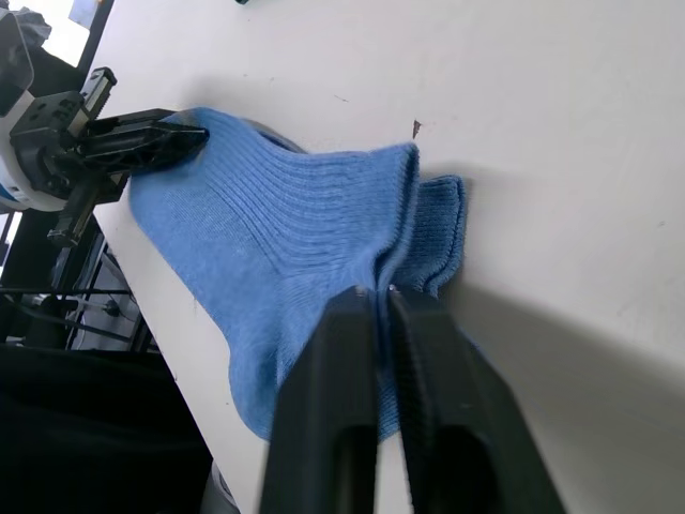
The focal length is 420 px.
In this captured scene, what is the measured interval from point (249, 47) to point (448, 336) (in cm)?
25.6

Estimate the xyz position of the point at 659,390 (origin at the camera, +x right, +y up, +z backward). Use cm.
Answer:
(6.8, -2.9, -8.9)

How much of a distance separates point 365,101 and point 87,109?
192 mm

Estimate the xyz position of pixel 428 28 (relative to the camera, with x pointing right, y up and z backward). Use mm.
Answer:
(33, 88, -162)

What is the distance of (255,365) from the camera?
149mm

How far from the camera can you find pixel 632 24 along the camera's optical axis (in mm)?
110

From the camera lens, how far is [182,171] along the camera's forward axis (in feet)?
0.81

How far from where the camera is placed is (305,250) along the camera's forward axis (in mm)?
153

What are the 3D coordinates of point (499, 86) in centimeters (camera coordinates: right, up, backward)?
(5.0, 5.4, -13.4)

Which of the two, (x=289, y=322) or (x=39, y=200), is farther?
(x=39, y=200)

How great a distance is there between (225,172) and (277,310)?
9.3 centimetres

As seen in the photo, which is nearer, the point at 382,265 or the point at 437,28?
the point at 382,265

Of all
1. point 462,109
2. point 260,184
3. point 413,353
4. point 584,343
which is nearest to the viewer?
point 413,353

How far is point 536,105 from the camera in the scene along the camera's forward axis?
123 mm

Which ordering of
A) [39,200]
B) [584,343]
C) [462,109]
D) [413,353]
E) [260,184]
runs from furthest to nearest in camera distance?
[39,200]
[260,184]
[462,109]
[584,343]
[413,353]

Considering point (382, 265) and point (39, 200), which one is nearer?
point (382, 265)

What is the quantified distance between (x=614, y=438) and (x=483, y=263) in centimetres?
5.2

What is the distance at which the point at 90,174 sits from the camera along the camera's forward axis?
0.848 ft

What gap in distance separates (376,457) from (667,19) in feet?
0.41

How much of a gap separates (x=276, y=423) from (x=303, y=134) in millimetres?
167

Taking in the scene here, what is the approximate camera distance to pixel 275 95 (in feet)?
0.77

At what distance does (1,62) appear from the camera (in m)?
0.22

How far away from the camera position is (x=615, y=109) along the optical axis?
0.354ft
